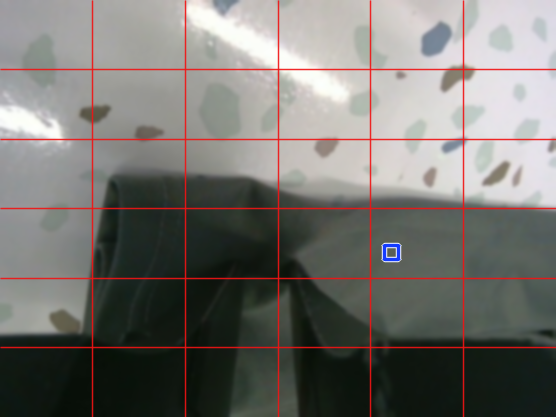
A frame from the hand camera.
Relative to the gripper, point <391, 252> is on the right.
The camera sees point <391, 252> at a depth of 18.5cm.
